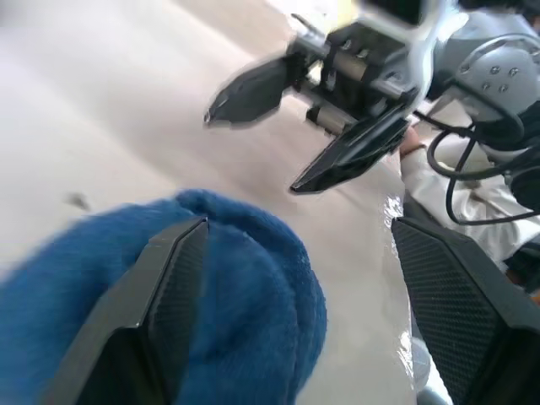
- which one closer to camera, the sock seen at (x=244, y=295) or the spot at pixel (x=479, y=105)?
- the sock seen at (x=244, y=295)
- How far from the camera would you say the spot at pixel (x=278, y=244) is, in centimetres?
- 13.3 cm
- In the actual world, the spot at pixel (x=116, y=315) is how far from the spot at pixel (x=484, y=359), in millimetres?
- 68 mm
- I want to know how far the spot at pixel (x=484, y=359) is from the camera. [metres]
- 0.060 m
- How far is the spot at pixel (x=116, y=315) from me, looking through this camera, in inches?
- 2.4 in
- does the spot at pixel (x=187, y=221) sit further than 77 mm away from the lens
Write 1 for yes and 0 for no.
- 1
